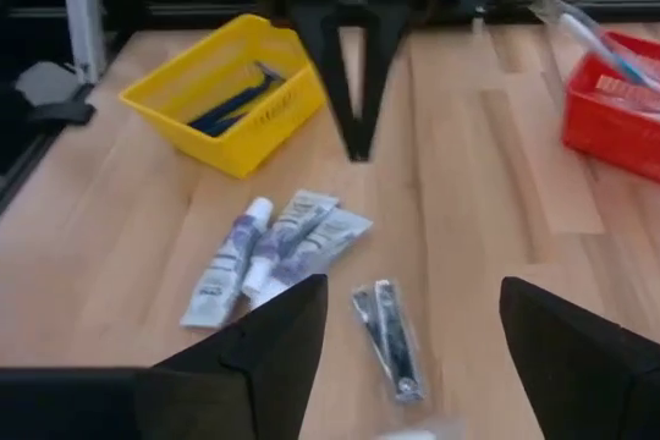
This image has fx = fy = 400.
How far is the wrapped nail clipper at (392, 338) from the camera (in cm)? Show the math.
Real size ~ 7.7 cm
Edges: (371, 287), (418, 398)
Size in pixels = sqrt((418 - 371)**2 + (398 - 287)**2) = 121 px
Distance = focal length * real size / size in pixels = 400 * 7.7 / 121 = 25.5 cm
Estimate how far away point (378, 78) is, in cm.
14.6
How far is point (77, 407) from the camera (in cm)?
3.5
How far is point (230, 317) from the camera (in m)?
0.255
